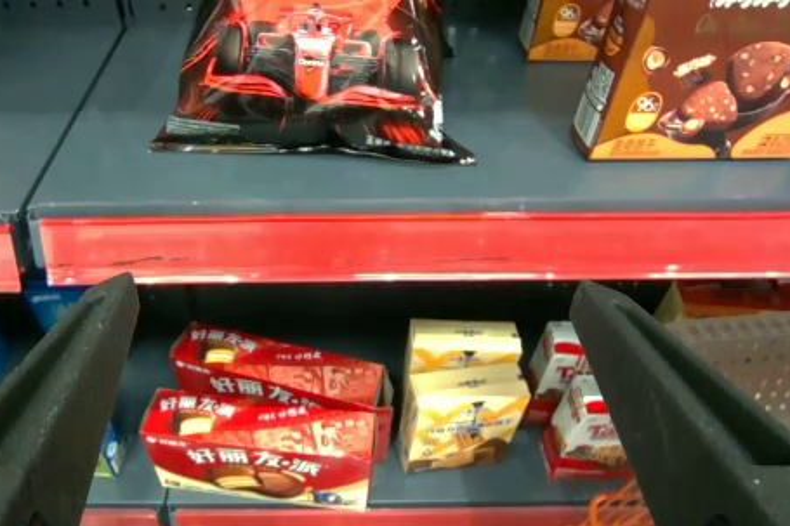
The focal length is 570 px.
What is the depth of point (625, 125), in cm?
37.3
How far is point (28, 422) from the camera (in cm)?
8.3
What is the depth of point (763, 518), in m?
0.073
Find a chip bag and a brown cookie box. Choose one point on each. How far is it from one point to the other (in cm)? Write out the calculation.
Chip bag: at (311, 75), depth ≈ 34.2 cm
Brown cookie box: at (721, 77), depth ≈ 35.2 cm
Gap across the image ≈ 25.7 cm
Depth gap = 35.2 - 34.2 = 1.0 cm
Straight-line distance = √(gap across the image² + depth gap²) = √(25.7² + 1.0²) = 25.7 cm
